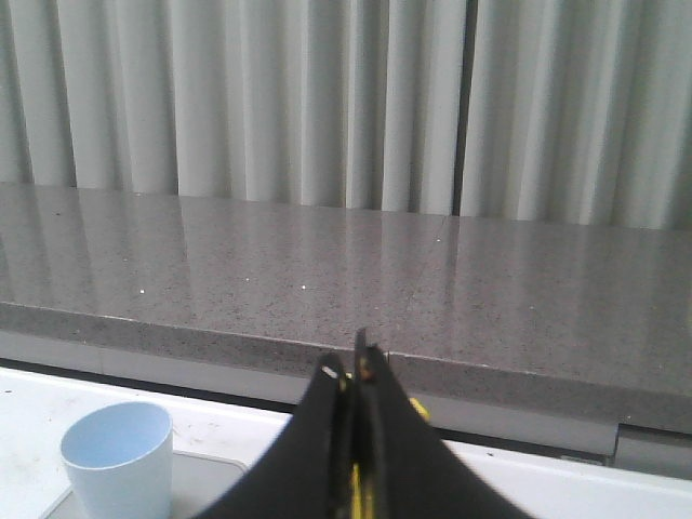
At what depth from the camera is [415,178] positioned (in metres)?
1.192

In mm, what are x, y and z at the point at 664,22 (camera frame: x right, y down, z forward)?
(582, -407, 970)

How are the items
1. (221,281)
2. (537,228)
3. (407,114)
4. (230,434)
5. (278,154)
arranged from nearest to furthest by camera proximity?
(230,434) < (221,281) < (537,228) < (407,114) < (278,154)

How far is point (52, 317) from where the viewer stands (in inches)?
26.09

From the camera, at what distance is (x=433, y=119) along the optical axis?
3.647ft

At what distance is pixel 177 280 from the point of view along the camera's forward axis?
756mm

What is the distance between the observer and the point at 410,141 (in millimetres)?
1149

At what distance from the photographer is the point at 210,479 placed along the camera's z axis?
1.498 feet

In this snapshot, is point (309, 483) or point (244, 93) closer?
point (309, 483)

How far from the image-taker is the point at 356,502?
0.340ft

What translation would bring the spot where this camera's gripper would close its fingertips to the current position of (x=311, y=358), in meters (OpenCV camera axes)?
(-0.037, 0.089, 0.463)

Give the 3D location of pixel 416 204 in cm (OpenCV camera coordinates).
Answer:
(16.9, -9.6, 121.2)

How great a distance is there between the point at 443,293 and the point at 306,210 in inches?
20.60

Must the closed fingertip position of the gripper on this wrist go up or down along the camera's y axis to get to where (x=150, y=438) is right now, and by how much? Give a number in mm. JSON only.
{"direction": "down", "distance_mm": 113}

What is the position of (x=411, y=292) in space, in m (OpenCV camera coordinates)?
(0.093, 0.061, 0.718)

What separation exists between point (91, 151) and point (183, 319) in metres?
0.925

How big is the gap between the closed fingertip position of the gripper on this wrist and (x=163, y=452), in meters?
0.311

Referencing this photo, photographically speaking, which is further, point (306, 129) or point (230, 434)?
point (306, 129)

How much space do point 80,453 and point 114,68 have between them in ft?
3.784

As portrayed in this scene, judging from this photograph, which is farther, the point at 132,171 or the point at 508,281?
the point at 132,171

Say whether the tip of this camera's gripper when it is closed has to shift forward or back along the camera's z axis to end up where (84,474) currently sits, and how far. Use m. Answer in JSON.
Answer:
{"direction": "forward", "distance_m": 0.232}

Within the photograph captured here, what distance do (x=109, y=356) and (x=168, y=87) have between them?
835mm

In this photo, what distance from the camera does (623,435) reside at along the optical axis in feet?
1.750

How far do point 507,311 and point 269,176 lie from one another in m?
0.760

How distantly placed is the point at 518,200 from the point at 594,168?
0.152 m

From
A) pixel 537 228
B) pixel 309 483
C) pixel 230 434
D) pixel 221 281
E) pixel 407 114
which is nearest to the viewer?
pixel 309 483

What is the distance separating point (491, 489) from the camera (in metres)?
0.066
